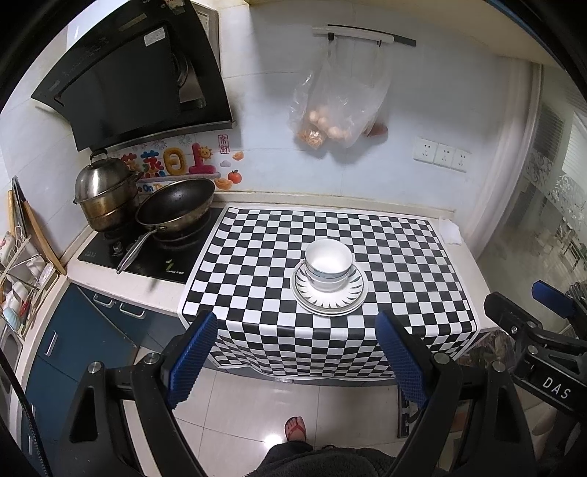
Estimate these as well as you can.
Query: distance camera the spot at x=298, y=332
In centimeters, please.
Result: 51.2 centimeters.
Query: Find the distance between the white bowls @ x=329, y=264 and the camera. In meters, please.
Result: 0.540 meters.
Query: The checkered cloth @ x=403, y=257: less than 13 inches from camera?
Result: No.
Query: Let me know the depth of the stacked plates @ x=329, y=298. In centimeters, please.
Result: 54.8 centimeters.
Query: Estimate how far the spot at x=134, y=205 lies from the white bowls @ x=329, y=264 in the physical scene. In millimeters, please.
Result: 829 millimeters.
